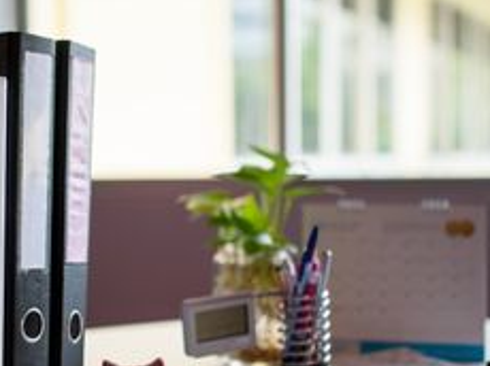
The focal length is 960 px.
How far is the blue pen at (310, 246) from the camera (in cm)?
114.1
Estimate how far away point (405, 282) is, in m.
1.339
